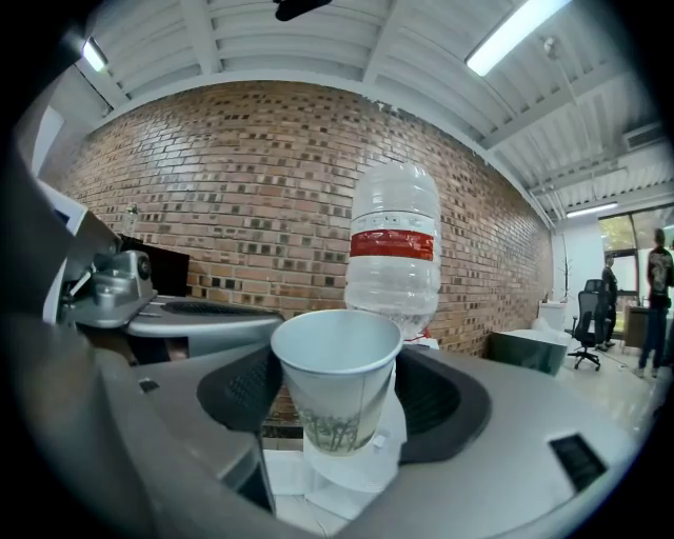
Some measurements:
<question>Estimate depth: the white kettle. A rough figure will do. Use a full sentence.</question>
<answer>I can't see the white kettle here.</answer>
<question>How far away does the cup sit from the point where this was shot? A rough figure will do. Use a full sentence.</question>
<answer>The camera is separated from the cup by 4 cm.</answer>
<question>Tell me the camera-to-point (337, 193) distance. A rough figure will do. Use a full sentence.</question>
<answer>Point (337, 193) has a depth from the camera of 79 cm.</answer>
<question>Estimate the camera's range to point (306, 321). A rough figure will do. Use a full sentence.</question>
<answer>Along the camera's viewing axis, point (306, 321) is 8 cm out.</answer>
